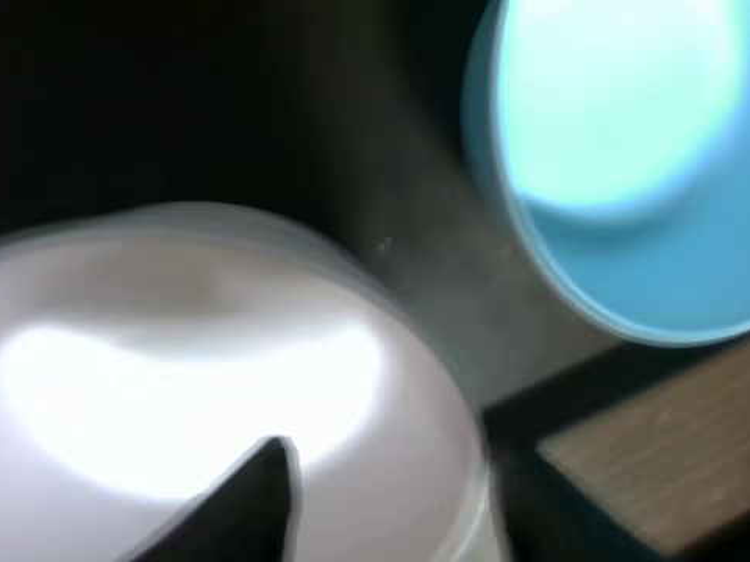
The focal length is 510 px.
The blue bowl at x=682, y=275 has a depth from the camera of 14.3 centimeters.
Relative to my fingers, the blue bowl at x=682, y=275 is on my right.
